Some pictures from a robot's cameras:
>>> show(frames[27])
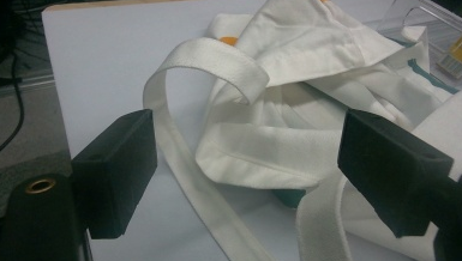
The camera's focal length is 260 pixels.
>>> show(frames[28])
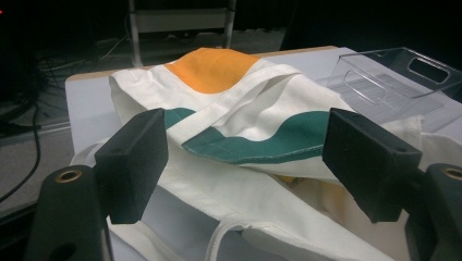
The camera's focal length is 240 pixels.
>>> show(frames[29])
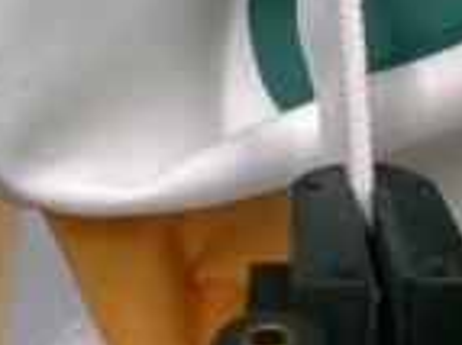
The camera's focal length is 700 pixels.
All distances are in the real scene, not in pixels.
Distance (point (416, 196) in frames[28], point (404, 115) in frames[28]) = 445 mm.
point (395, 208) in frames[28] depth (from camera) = 76 mm.
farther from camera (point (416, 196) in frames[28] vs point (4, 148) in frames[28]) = Point (4, 148) in frames[28].
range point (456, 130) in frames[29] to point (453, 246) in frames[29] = 58 mm.
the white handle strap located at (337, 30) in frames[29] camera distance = 112 mm.
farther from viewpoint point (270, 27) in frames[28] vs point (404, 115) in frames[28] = Point (270, 27) in frames[28].
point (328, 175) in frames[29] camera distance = 112 mm.
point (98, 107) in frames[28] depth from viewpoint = 368 mm.
